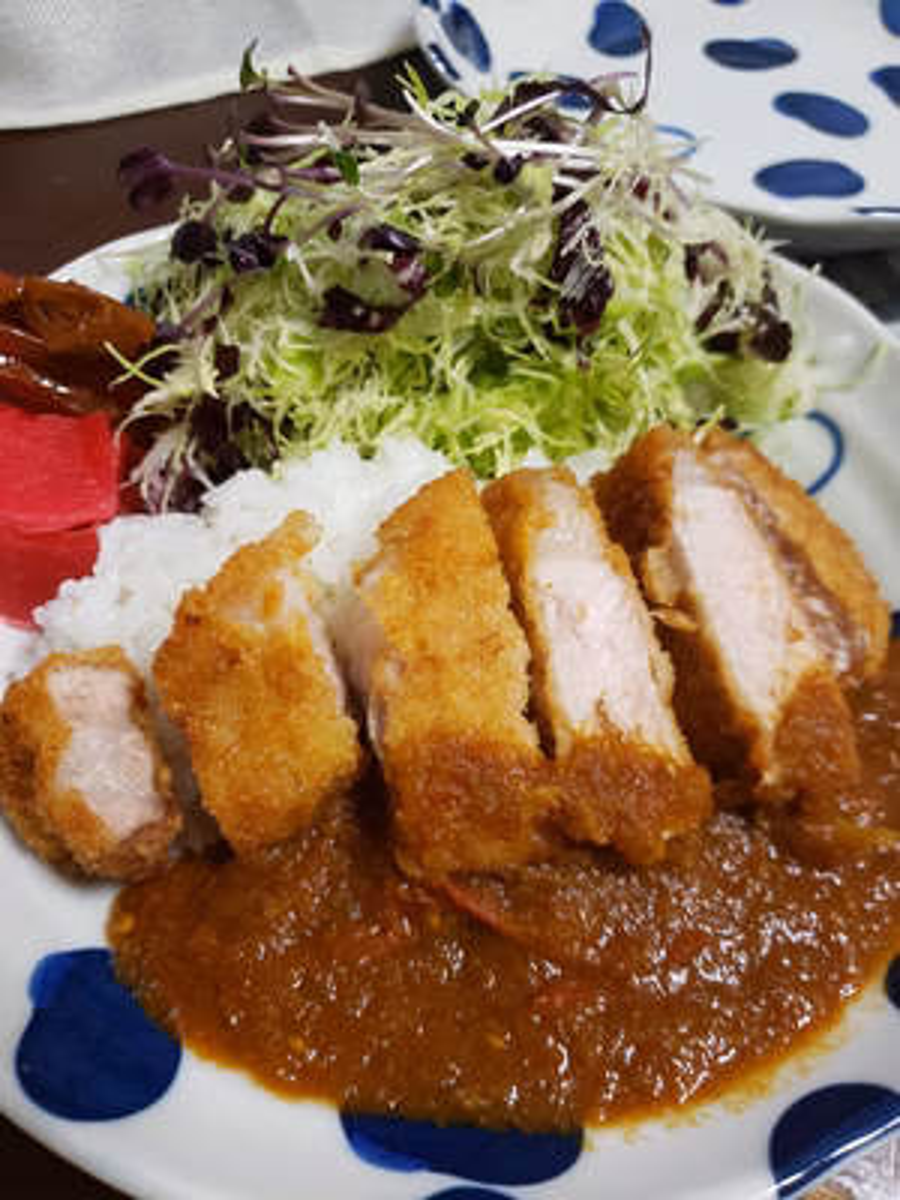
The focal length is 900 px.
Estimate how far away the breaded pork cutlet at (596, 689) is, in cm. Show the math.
Edge pixels: (526, 468), (654, 861)
True size ≈ 8.3 cm
Apparent size = √((654 − 526)² + (861 − 468)²) = 413 px
Depth = focal length × true size / apparent size = 900 × 8.3 / 413 = 18.1 cm
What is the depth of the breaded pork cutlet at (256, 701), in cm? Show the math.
Edge pixels: (232, 554), (288, 837)
True size ≈ 5.8 cm
Apparent size = √((288 − 232)² + (837 − 554)²) = 288 px
Depth = focal length × true size / apparent size = 900 × 5.8 / 288 = 18.1 cm
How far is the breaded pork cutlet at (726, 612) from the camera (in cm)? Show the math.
Edge pixels: (657, 428), (796, 798)
True size ≈ 8.6 cm
Apparent size = √((796 − 657)² + (798 − 428)²) = 395 px
Depth = focal length × true size / apparent size = 900 × 8.6 / 395 = 19.6 cm
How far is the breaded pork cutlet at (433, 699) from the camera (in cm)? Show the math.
Edge pixels: (403, 503), (505, 870)
True size ≈ 7.7 cm
Apparent size = √((505 − 403)² + (870 − 503)²) = 381 px
Depth = focal length × true size / apparent size = 900 × 7.7 / 381 = 18.2 cm
